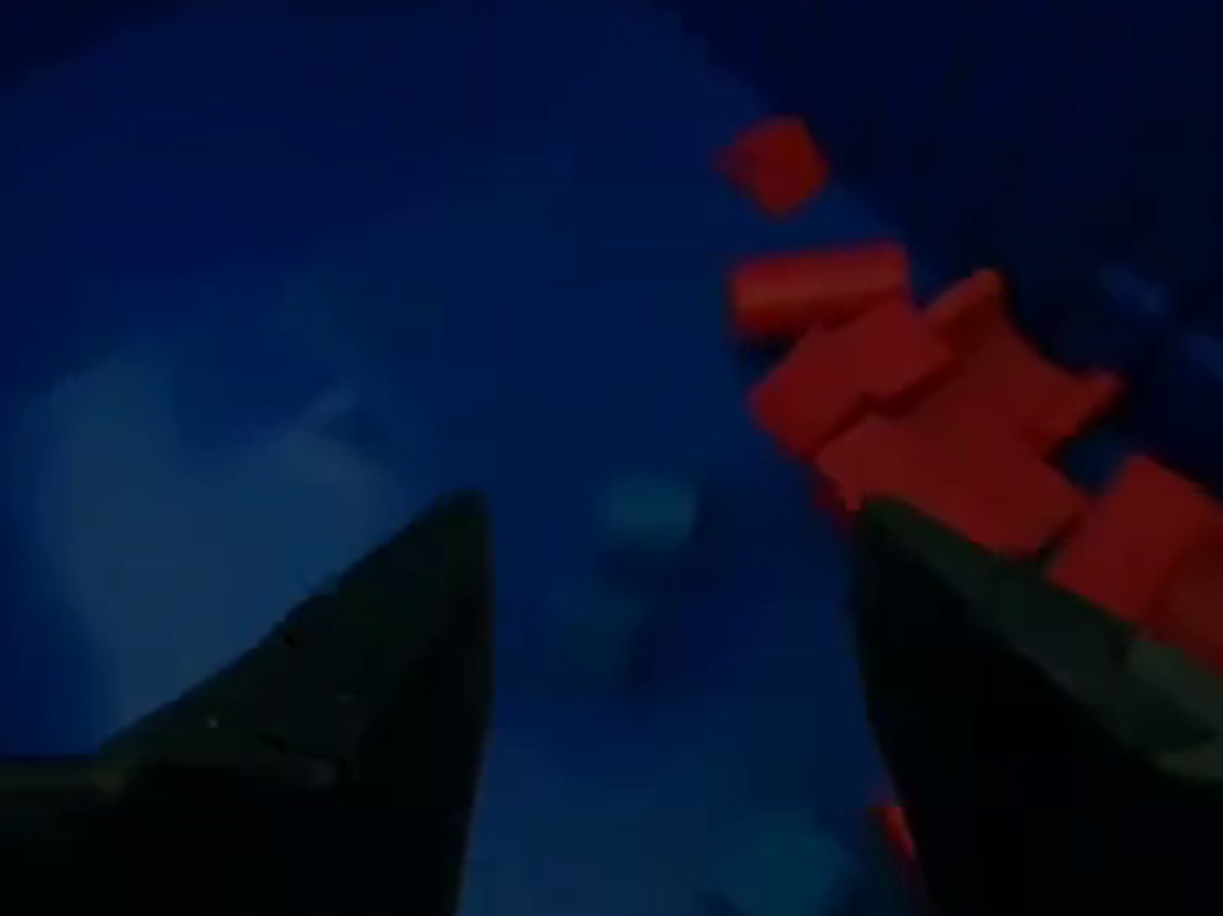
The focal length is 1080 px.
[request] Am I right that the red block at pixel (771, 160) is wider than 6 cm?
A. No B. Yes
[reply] A
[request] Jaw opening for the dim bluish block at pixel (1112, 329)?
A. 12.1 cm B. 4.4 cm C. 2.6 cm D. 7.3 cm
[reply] C
